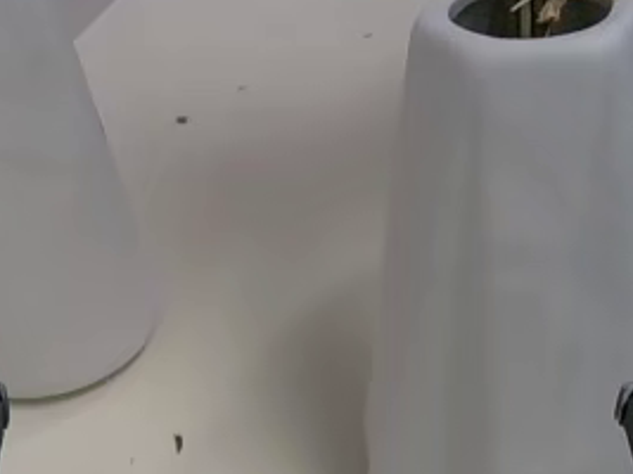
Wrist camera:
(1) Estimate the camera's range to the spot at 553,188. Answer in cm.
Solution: 17.7 cm
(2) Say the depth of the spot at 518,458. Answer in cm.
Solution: 20.4 cm
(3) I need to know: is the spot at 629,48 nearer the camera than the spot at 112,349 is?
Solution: yep
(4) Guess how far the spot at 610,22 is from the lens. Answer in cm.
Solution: 17.2 cm
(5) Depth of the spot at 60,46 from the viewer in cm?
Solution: 25.0 cm
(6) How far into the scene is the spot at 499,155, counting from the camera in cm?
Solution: 17.5 cm
